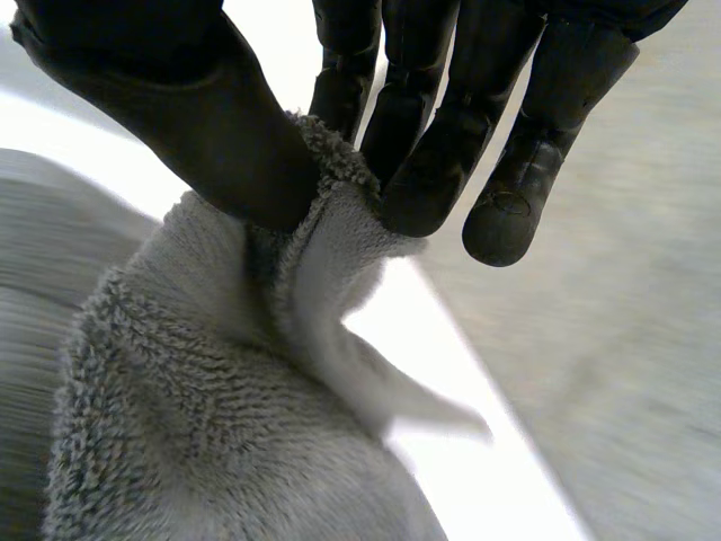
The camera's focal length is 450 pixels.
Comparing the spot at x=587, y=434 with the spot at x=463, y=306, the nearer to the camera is the spot at x=587, y=434.
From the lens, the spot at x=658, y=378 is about nineteen inches away.
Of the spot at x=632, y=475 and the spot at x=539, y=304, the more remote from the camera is the spot at x=539, y=304.
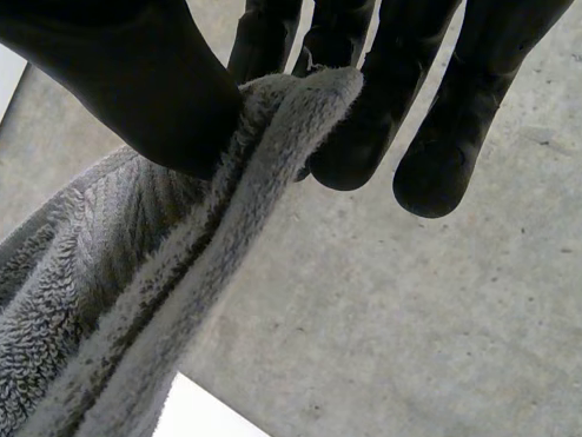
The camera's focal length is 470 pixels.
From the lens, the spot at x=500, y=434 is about twenty-five inches away.
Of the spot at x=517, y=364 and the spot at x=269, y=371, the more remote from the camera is the spot at x=269, y=371.
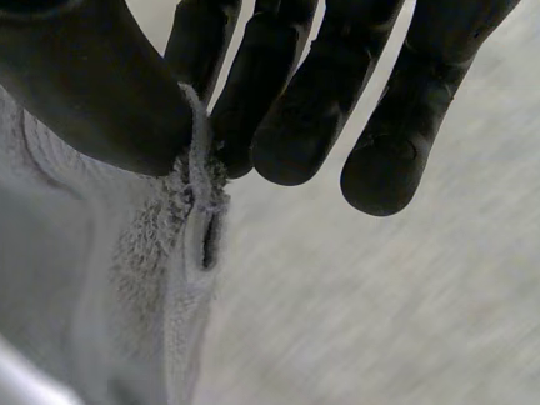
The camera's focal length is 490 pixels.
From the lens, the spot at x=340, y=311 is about twenty-one inches away.
